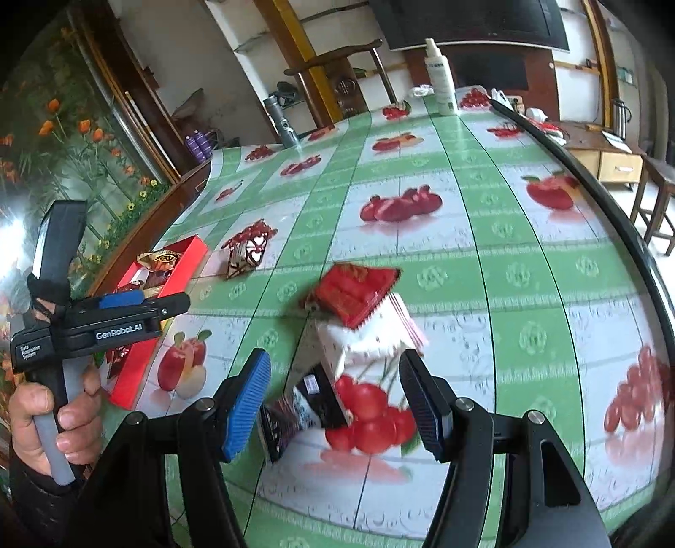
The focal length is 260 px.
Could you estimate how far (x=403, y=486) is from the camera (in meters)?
0.103

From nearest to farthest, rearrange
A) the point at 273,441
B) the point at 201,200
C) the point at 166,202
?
1. the point at 273,441
2. the point at 201,200
3. the point at 166,202

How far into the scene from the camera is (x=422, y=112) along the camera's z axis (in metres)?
0.461

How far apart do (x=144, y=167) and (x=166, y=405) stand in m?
1.532

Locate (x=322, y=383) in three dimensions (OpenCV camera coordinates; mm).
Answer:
(-7, 57, 143)

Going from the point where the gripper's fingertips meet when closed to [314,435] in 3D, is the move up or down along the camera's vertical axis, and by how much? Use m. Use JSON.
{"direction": "down", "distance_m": 0.055}

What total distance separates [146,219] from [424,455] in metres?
1.457

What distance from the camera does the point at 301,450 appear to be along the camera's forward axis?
136 mm

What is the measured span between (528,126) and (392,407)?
1.502 ft

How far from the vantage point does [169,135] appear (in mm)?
1240

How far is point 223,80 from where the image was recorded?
1215 millimetres

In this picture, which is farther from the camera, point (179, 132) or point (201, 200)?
point (179, 132)

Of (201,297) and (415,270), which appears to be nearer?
(415,270)

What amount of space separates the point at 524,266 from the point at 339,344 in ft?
0.480

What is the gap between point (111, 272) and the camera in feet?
2.820

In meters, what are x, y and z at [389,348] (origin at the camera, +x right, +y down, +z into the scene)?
(0.032, 0.036, 0.145)

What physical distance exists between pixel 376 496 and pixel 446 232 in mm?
204

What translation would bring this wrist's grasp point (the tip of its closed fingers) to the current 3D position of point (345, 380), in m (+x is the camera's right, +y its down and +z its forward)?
(0.006, 0.023, 0.028)

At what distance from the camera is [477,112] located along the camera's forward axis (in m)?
0.386

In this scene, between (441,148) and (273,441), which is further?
(441,148)

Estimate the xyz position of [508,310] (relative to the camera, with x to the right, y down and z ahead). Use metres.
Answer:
(0.114, 0.016, 0.142)

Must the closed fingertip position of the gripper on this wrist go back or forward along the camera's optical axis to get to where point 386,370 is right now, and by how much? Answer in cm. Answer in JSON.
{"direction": "forward", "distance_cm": 2.2}

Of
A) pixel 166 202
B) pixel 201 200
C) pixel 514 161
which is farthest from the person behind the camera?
pixel 166 202

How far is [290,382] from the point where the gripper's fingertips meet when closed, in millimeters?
60

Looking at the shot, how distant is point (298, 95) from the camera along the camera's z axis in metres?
1.221

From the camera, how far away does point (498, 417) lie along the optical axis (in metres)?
0.066

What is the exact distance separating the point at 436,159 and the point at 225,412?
1.160ft
